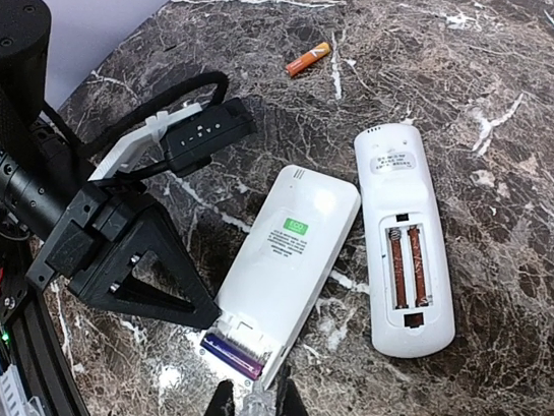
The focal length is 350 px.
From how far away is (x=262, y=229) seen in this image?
214 mm

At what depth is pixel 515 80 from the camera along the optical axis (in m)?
0.212

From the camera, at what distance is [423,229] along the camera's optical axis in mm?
179

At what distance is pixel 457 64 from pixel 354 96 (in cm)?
9.0

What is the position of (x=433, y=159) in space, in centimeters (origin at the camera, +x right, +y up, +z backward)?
(10.3, 3.2, -21.3)

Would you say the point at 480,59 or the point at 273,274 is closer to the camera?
the point at 273,274

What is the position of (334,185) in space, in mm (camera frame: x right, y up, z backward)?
(35, 14, -210)

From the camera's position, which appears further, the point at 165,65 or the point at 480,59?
the point at 165,65

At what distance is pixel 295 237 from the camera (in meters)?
0.205

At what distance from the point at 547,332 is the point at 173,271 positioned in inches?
8.49

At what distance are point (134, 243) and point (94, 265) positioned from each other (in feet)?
0.089

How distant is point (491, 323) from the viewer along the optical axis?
0.162 metres

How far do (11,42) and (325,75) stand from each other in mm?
229

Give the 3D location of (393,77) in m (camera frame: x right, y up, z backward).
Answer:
(0.092, 0.101, -0.249)

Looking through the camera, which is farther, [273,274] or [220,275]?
[220,275]

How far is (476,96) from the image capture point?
21.9 cm

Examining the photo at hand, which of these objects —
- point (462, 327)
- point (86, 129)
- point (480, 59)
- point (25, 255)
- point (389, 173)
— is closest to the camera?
point (462, 327)

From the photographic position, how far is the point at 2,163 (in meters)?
0.151

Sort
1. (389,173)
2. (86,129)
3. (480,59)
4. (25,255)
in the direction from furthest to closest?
(86,129), (25,255), (480,59), (389,173)

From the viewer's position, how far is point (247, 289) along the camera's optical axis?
7.96 inches

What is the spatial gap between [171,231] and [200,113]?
67 millimetres

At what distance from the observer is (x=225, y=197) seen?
25.7cm

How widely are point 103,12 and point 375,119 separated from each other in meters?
0.434
